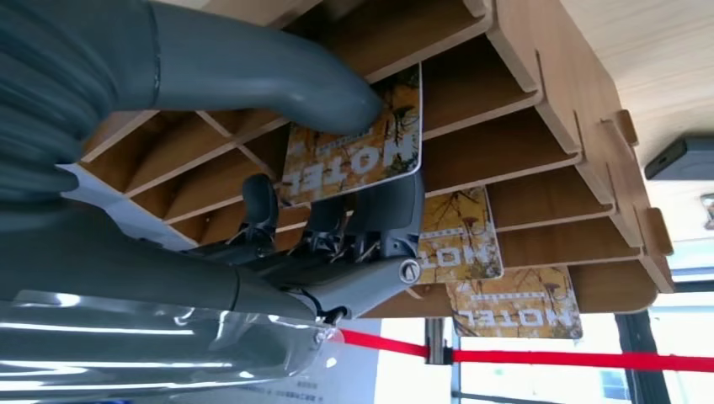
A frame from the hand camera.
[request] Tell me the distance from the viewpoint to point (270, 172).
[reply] 15.6 cm
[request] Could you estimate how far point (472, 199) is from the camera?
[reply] 15.6 cm
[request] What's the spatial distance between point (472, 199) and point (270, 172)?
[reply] 8.8 cm
